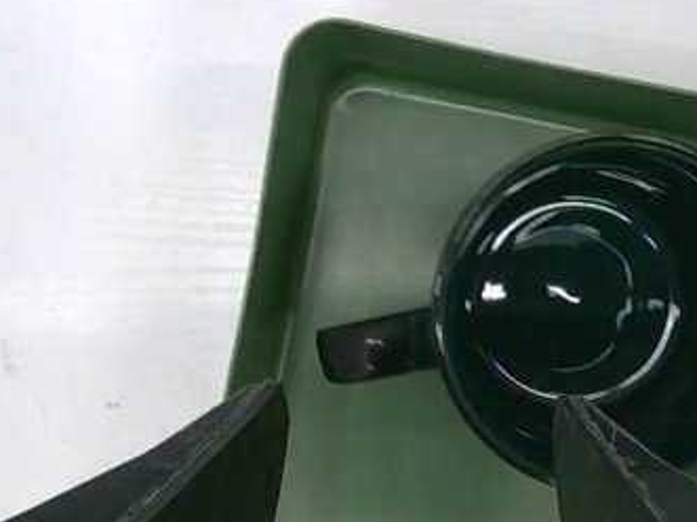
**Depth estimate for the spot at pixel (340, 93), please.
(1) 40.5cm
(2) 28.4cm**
2

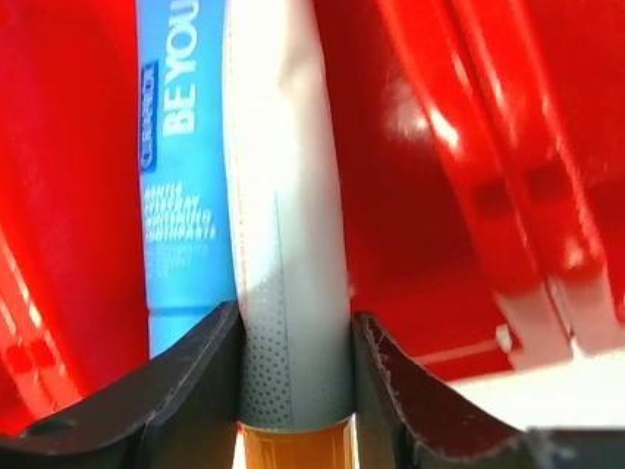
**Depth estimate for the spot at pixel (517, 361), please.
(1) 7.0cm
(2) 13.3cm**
2

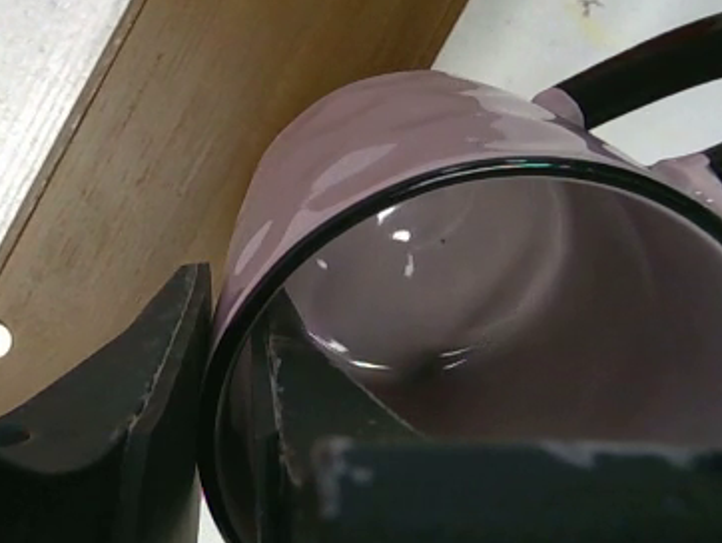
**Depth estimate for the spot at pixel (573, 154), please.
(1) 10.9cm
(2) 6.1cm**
1

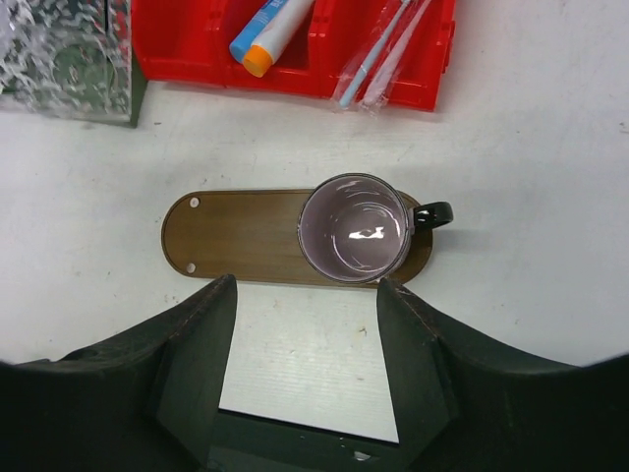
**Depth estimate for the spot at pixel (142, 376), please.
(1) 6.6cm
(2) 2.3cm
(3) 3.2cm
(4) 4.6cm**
1

